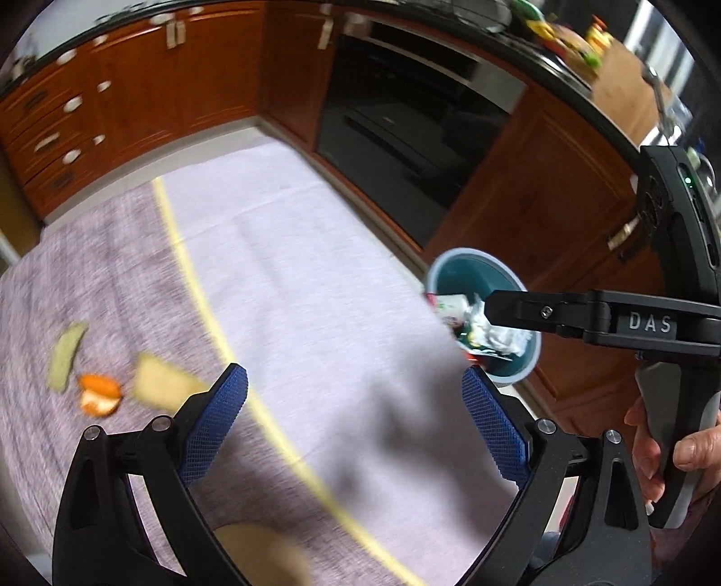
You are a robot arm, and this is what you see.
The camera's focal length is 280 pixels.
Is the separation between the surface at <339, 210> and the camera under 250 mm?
no
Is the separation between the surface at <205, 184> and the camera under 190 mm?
no
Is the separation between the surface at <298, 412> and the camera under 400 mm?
yes
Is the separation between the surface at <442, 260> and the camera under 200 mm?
no
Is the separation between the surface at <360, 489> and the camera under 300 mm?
yes
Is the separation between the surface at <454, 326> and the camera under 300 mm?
no
